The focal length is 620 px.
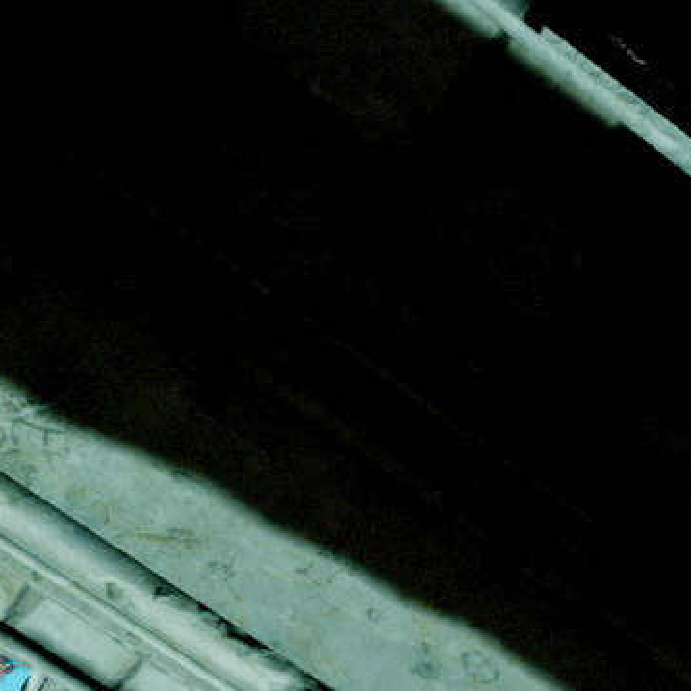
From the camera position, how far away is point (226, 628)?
3.94 feet

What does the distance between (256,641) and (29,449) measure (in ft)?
1.97

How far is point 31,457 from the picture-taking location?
4.00 feet

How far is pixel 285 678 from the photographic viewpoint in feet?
3.91

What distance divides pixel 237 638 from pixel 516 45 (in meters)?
1.45

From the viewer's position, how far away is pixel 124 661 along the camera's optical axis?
64.0 inches

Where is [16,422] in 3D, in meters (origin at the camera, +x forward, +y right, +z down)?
(1.22, -0.65, 0.16)

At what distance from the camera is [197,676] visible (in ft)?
4.52

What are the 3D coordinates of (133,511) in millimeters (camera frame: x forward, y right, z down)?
(1224, -428, 342)

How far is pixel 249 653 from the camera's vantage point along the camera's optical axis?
119 cm

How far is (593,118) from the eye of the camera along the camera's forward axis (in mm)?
1483

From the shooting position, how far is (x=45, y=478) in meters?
1.22

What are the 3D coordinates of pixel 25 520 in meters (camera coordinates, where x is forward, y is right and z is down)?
(1.18, -0.62, 0.35)

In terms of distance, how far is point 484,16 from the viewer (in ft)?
4.86
